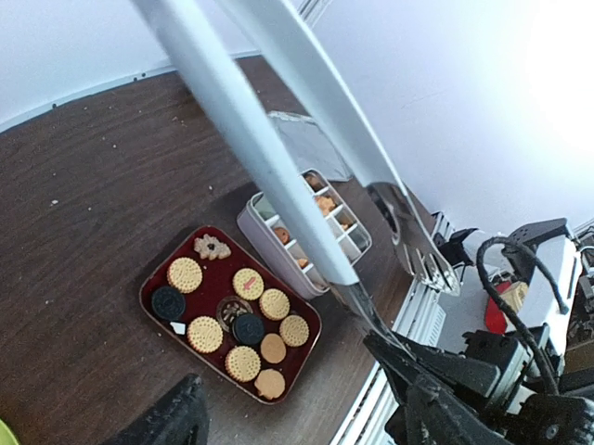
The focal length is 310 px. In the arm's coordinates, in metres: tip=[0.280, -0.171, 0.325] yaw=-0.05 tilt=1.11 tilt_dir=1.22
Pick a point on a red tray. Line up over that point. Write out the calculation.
Red tray: at (215, 287)
Spot straight below the gripper: (173, 401)
Offset right in the image ≈ 0.034 m
Offset up in the image ≈ 0.164 m
Image right, in the arm's axes = (cos(yaw), sin(yaw)) = (cos(-0.05), sin(-0.05)) = (0.999, -0.050)
Image up, in the arm's axes = (-sin(yaw), cos(yaw)) = (0.050, 0.999)
Move = offset right × image right + offset up × image up = 0.034 × (0.999, -0.050) + 0.164 × (0.050, 0.999) = (0.042, 0.162) m
Target = tip + move = (0.280, -0.171) + (0.042, 0.162) = (0.322, -0.009) m
Length of the move = √(0.042² + 0.162²) = 0.167 m
Lined up already (within 0.02 m)? 0.167 ≥ 0.02, so no
